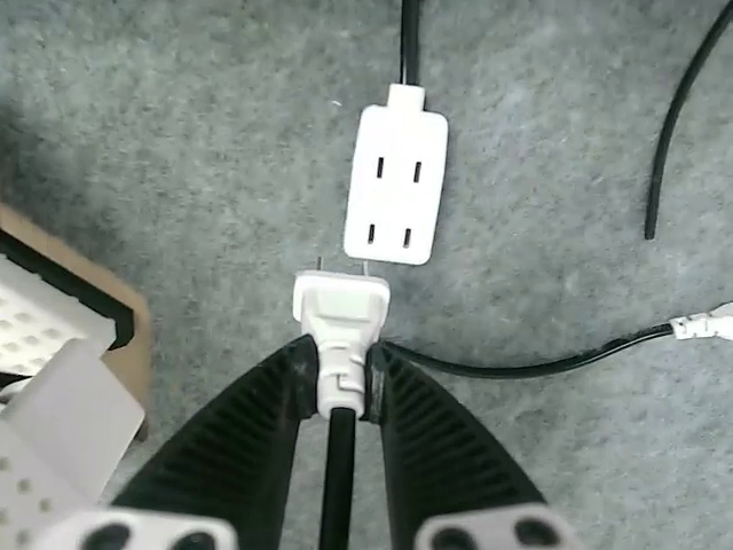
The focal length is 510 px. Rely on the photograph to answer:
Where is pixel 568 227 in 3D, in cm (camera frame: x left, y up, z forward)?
(-7.3, 1.9, 19.5)

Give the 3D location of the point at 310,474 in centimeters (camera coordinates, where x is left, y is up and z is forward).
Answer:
(3.1, -9.5, 24.8)

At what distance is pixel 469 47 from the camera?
168 mm

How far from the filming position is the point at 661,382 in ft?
0.742

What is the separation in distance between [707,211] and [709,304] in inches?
1.62

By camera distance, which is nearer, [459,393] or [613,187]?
[613,187]

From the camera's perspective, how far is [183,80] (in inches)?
6.76

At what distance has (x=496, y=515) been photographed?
0.077 metres

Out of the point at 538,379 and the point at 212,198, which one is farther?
the point at 538,379

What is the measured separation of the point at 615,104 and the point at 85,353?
20.3cm

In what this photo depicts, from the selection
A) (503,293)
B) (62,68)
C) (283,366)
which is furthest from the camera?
(503,293)

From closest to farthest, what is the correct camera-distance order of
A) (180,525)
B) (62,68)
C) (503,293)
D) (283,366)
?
(180,525)
(283,366)
(62,68)
(503,293)

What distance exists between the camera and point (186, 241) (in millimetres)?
196

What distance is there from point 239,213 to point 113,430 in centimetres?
8.9

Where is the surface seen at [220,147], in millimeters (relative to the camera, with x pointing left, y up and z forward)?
(55, 45, 181)

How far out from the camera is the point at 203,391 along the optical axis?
226mm

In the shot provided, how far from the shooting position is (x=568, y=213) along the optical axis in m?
0.193

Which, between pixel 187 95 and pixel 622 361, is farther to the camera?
pixel 622 361

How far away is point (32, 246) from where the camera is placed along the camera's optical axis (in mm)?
196

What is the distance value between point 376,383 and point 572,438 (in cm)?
15.4

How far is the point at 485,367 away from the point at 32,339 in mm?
178

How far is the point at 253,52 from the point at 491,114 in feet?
0.268

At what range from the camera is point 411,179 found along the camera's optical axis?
6.46 inches
